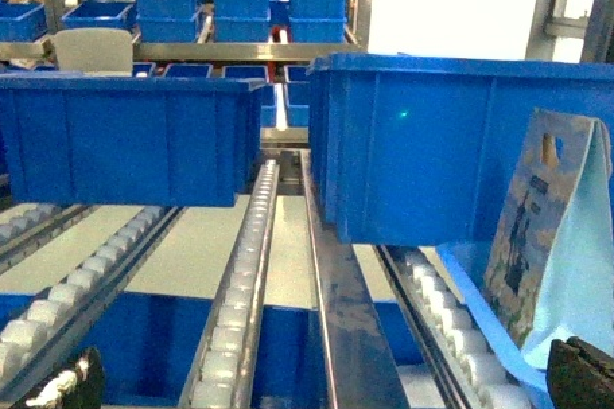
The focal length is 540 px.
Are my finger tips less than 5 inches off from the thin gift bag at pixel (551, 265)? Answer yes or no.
no
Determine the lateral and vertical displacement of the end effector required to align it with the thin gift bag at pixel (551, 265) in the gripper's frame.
right by 6.0 inches, down by 4.2 inches
